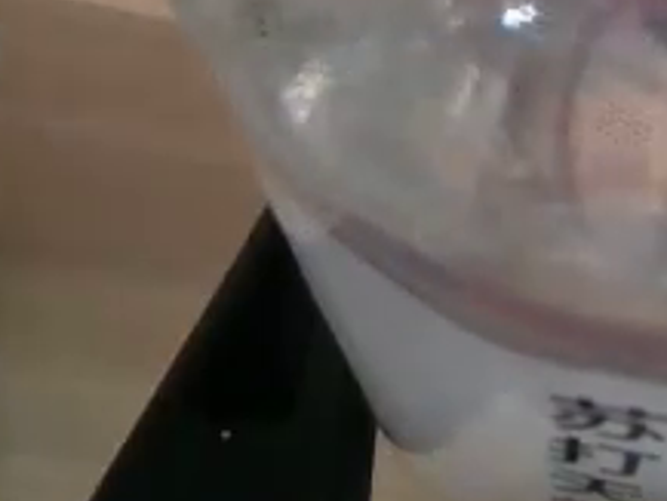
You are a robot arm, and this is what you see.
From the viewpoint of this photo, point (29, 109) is 61.5 centimetres away.
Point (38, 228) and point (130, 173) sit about 5.8 centimetres from each other.
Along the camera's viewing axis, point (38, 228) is 56.9 centimetres out.
